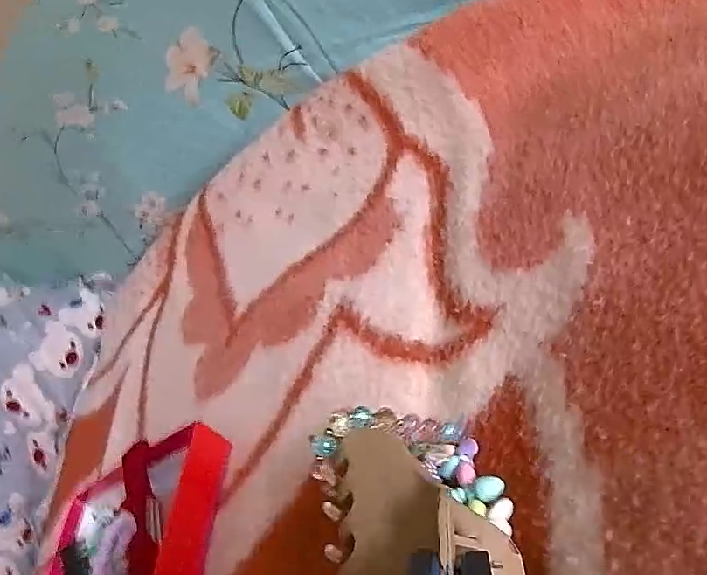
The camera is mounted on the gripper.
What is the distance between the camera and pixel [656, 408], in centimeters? 14.6
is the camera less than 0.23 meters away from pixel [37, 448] Nope.
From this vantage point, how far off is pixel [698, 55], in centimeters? 22.7
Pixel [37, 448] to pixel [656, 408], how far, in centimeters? 62.1
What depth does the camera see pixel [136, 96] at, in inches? 18.9
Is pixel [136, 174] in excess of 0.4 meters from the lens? Yep.
